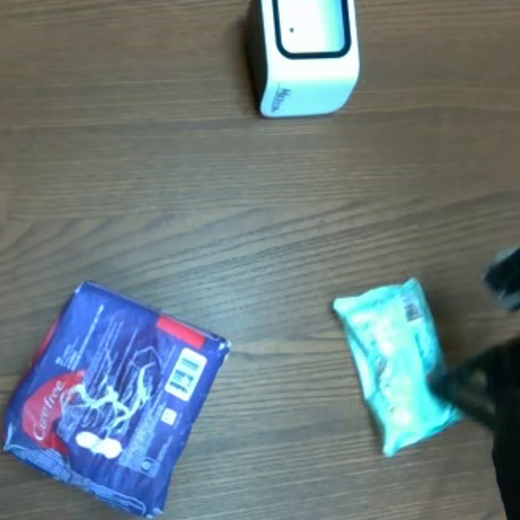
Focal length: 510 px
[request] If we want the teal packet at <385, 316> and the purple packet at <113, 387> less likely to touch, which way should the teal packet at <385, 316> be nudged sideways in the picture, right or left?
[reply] Right.
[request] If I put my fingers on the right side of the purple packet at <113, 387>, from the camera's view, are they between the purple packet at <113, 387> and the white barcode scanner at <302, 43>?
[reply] Yes.
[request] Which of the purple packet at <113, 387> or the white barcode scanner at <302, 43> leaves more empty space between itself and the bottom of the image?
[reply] The white barcode scanner.
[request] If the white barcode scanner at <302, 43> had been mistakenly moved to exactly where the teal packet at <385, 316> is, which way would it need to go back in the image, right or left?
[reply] Left.
